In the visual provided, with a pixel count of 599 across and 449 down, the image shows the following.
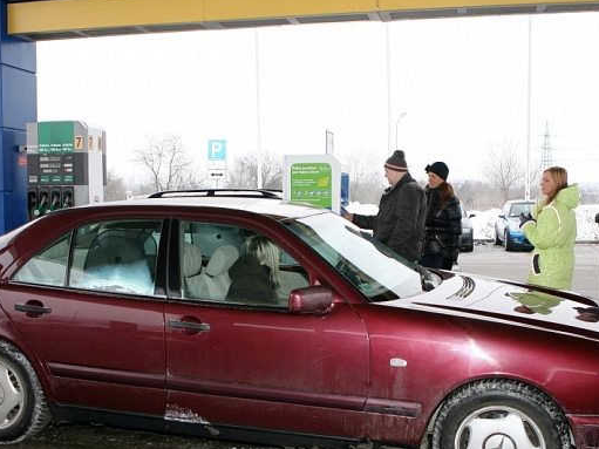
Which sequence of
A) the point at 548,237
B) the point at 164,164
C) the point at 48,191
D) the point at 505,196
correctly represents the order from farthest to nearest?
1. the point at 505,196
2. the point at 164,164
3. the point at 48,191
4. the point at 548,237

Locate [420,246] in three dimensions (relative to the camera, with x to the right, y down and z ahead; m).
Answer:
(1.10, 0.20, 6.55)

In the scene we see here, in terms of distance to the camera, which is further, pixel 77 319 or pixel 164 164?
pixel 164 164

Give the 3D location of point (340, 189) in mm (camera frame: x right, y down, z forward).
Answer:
(655, -560, 11560)

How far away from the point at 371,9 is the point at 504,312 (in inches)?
222

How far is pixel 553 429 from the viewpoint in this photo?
3528mm

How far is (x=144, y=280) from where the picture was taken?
4.22 m

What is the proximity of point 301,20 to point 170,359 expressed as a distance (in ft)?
19.8

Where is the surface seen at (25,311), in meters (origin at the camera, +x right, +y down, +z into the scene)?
(-1.69, 0.53, 4.34)

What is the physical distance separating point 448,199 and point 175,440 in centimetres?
405

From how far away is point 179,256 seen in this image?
13.8ft

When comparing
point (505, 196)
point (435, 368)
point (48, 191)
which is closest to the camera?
point (435, 368)

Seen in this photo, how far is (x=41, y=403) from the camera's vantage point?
4331 millimetres

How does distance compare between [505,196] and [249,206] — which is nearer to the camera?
[249,206]

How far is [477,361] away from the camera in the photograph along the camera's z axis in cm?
356

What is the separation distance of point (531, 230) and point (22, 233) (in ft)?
12.9

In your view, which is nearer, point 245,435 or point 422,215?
point 245,435

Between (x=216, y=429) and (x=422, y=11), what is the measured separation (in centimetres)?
625

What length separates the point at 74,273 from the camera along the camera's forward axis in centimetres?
438

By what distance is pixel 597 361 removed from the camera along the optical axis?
3.52 meters

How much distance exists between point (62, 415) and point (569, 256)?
13.3 ft

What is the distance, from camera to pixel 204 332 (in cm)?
396

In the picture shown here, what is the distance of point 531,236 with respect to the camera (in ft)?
19.6
